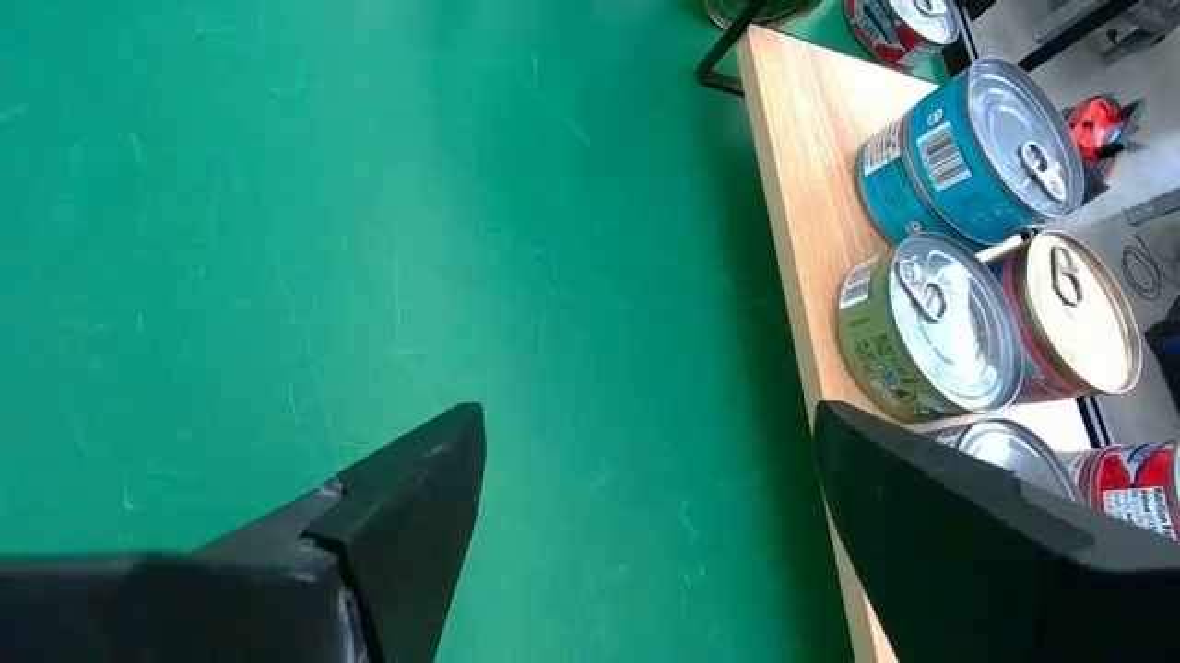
Q1. If this photo were flipped top-to-bottom, on which side of centre would the silver-lidded tin seen at (992, 441) be: left or right?
(A) left
(B) right
A1. (B) right

Q2. Nudging the olive-labelled can seen at (928, 339) so it sits nearer the image's vertical centre line means moving it which way, right or left?
(A) right
(B) left
A2. (B) left

